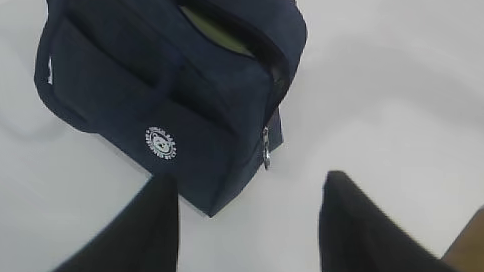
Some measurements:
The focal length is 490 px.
how far forward along the approach axis is the lunch box @ (216, 30) relative to the finger tips
Use a full sentence. -> The gripper's remaining advance to be level with the lunch box @ (216, 30) is 278 mm.
Determine whether the gripper is lined up with the lunch box @ (216, 30) to a tolerance of 20 mm. Write 1 for yes and 0 for no. -> 0
